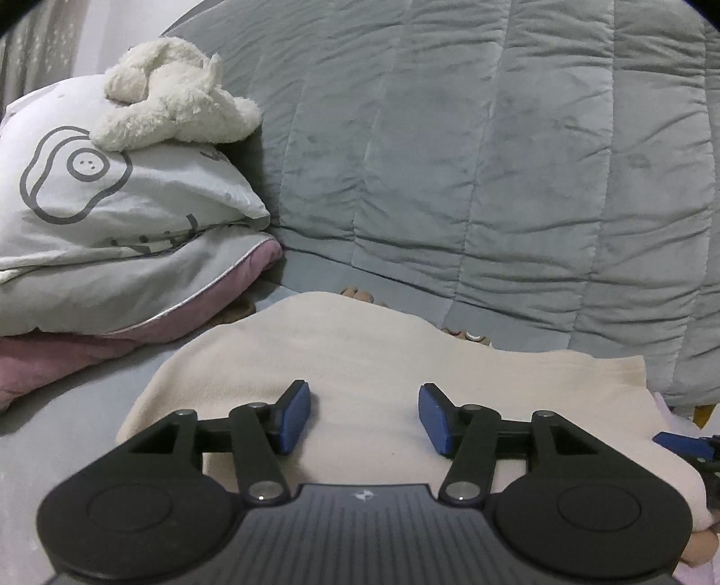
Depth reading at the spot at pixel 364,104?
36.7 cm

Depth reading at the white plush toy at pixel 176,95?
30.0 cm

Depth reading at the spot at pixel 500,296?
33.8 cm

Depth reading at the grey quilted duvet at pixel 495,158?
30.3 cm

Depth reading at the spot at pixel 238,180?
41.1 cm

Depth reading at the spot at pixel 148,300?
30.6 cm

